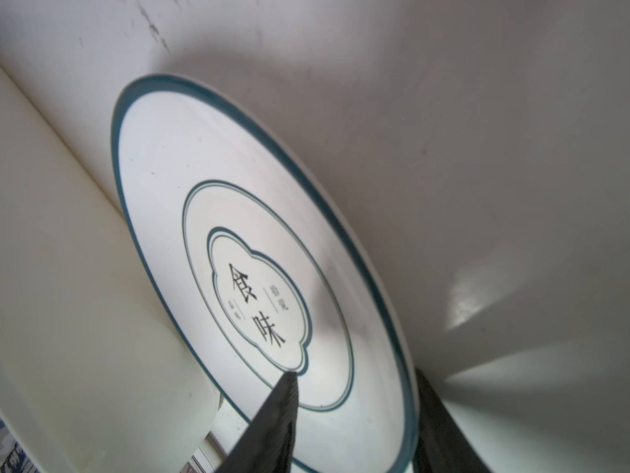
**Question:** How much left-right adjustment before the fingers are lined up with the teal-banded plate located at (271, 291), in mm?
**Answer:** 32 left

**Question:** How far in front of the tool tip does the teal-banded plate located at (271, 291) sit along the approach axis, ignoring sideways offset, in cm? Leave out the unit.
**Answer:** 2.5

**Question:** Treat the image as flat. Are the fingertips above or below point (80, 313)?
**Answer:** below

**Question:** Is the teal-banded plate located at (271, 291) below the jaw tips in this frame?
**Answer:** no

